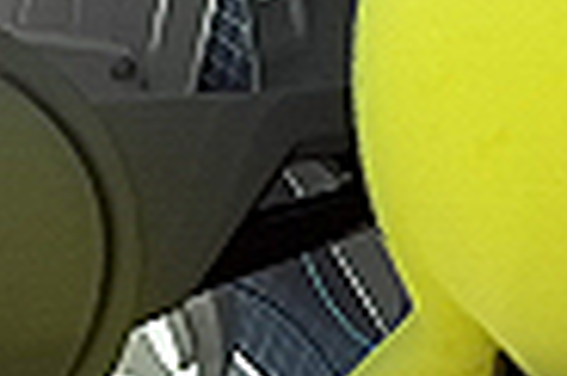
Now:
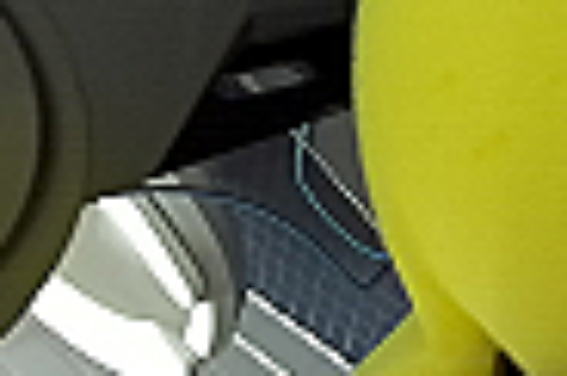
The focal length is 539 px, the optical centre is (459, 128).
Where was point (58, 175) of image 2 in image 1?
[107, 322]
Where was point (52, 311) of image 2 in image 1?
hidden
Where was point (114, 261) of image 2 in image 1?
hidden
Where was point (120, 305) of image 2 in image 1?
hidden
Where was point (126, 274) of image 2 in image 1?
hidden
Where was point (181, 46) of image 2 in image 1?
[231, 179]
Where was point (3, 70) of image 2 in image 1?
[81, 229]
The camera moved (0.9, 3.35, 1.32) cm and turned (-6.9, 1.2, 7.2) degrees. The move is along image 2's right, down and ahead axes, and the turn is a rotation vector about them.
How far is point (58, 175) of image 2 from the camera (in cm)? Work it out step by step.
Same point in image 1: (107, 322)
Lens distortion: small
Corrected for the turn = (107, 322) rotated by (6.9, -1.2, -7.2) degrees = (128, 295)
Shift in y = 295 - 175 = 120 px
Pixels from centre = 295 - 128 = 167 px
Depth = (focal length · move down - pixels from centre · move ahead) / shift = (539 · 3.35 - 167 · 1.32) / 120 = (1805.65 - 220.44) / 120 = 1585.21 / 120 = 13.2 cm
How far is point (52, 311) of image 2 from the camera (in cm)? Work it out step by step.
Same point in image 1: hidden, so can't triangulate
Depth ≈ 79.5 cm
